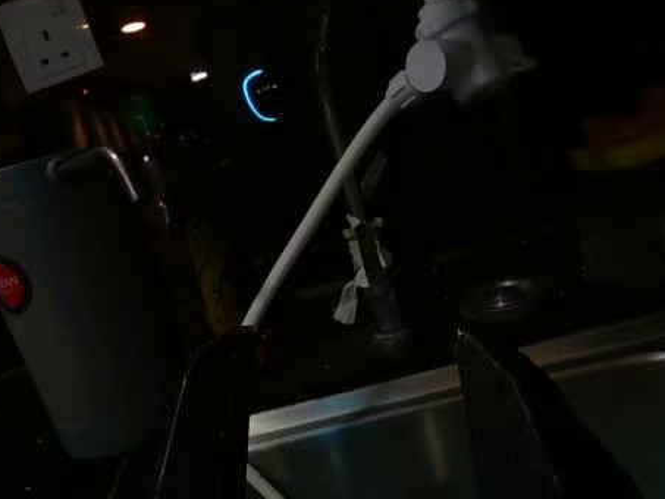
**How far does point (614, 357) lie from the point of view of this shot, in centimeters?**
44 centimeters

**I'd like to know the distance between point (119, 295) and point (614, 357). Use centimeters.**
37 centimeters

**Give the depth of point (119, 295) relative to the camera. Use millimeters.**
452 millimeters

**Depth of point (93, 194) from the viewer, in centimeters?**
44 centimeters

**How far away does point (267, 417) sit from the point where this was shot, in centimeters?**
48 centimeters

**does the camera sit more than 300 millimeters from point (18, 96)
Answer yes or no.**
Yes

